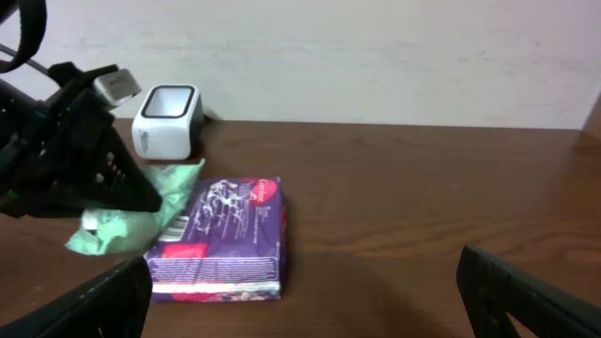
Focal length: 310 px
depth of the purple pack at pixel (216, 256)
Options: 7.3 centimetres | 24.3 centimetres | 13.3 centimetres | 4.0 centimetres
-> 24.3 centimetres
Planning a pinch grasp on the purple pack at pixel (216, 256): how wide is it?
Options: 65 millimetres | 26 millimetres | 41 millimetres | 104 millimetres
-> 104 millimetres
